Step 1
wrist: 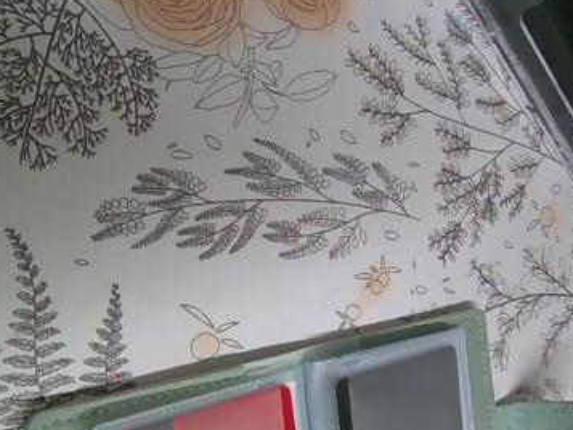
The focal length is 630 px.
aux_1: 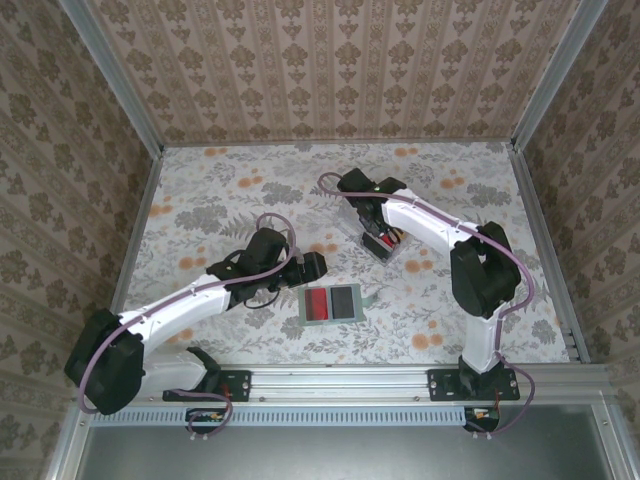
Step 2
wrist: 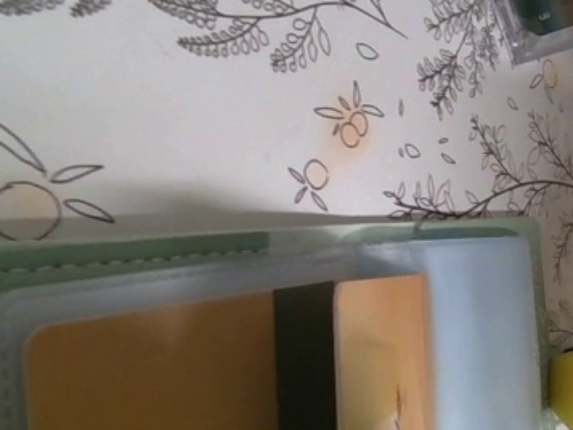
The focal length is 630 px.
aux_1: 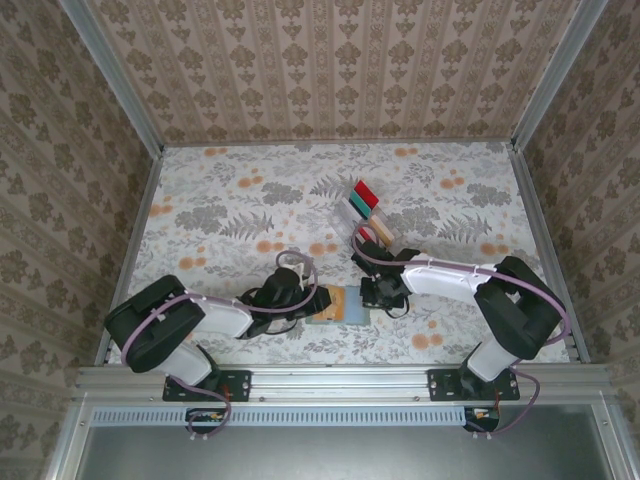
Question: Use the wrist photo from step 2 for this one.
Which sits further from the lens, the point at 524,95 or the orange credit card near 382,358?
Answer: the point at 524,95

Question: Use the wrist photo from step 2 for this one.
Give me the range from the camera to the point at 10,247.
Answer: 8.1 centimeters

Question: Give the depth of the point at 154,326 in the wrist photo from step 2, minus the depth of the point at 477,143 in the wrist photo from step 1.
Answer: -15.4 centimeters

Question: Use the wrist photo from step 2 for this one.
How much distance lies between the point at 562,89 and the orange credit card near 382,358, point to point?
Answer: 13.8 centimeters

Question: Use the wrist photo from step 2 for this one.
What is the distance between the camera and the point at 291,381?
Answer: 9.8 centimeters

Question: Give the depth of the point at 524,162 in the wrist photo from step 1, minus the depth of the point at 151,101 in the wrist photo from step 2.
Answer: 15.6 centimeters

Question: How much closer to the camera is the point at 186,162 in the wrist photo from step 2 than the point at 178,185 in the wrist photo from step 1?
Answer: 7.9 centimeters

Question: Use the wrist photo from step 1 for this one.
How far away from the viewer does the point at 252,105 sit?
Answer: 19.2 centimeters

